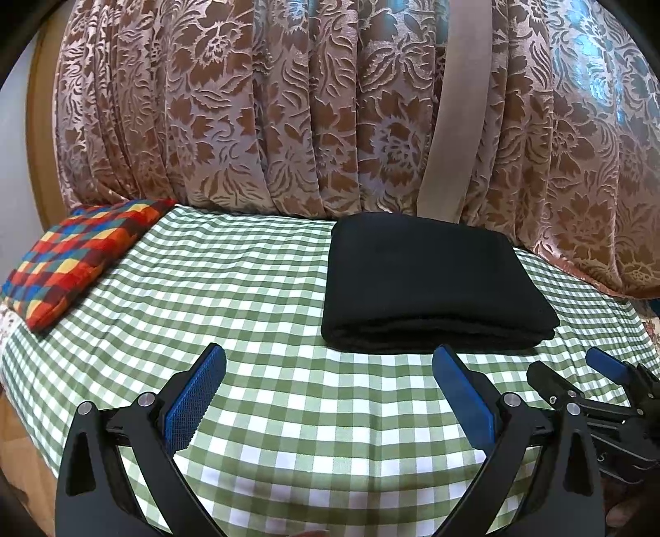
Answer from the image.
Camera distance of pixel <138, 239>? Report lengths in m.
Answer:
0.405 m
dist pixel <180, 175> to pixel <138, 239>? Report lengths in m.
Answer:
0.180 m
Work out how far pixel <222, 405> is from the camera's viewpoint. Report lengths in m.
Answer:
0.191 m
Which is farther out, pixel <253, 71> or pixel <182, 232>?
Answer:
pixel <182, 232>
